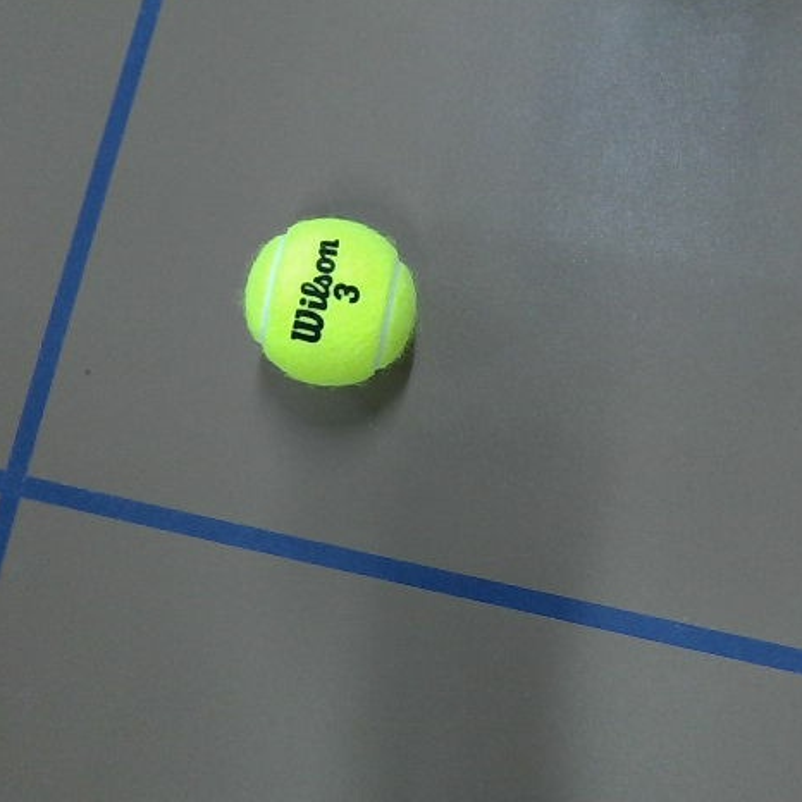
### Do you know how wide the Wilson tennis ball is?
67 millimeters

